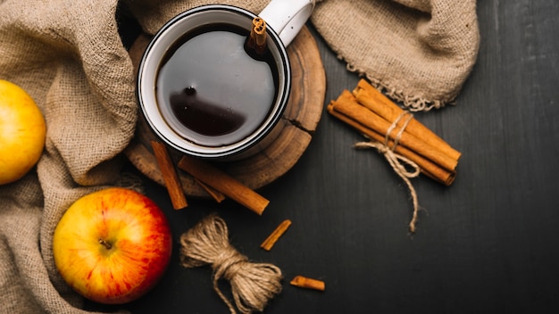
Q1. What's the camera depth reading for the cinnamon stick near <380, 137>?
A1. 56.4 centimeters.

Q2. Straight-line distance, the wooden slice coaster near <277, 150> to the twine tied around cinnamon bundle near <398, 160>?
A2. 8.6 centimeters.

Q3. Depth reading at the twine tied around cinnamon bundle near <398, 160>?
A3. 57.3 centimeters.

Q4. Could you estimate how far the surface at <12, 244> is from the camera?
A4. 55.8 centimeters.

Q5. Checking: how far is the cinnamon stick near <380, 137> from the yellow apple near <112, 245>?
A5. 18.6 centimeters.

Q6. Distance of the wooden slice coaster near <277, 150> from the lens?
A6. 54.5 centimeters.

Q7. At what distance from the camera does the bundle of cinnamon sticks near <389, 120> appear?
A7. 56.3 centimeters.

